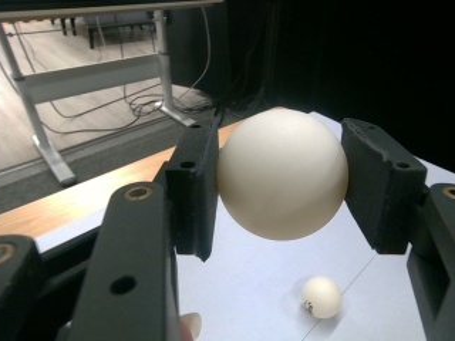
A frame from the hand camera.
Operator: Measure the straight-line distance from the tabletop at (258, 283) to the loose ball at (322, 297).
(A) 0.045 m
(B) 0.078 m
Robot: (B) 0.078 m
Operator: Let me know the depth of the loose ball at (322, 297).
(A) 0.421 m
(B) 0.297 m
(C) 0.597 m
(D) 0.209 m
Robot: (B) 0.297 m
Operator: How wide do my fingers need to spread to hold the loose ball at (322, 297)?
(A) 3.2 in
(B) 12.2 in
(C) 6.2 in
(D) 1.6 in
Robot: (D) 1.6 in
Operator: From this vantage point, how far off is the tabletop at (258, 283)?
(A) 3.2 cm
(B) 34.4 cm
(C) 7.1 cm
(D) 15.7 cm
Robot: (B) 34.4 cm
